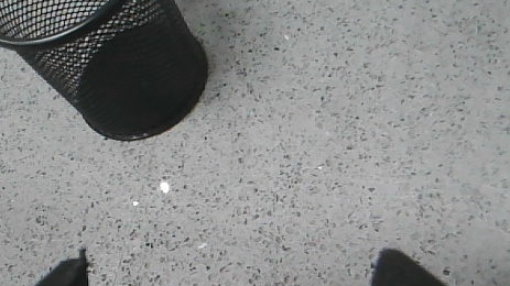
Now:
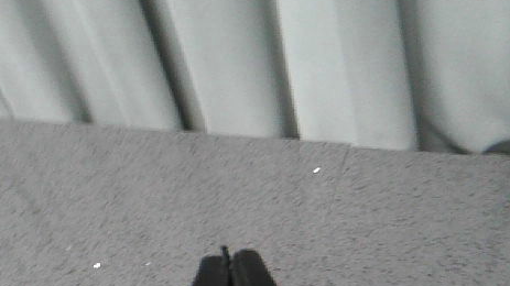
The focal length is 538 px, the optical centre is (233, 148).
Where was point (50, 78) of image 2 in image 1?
out of view
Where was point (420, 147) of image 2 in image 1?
out of view
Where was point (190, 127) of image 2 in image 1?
out of view
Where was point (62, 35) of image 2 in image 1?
out of view
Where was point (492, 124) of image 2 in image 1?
out of view
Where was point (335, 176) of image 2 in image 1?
out of view
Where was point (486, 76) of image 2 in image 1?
out of view
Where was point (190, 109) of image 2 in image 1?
out of view
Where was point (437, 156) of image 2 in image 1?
out of view
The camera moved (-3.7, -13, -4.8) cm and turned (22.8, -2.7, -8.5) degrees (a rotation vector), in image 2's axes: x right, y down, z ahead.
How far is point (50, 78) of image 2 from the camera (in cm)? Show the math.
Match in image 1: out of view, so can't triangulate
Depth by eye ≈ 71.3 cm
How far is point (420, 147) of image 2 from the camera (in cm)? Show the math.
Match in image 1: out of view, so can't triangulate
Depth by eye ≈ 61.2 cm
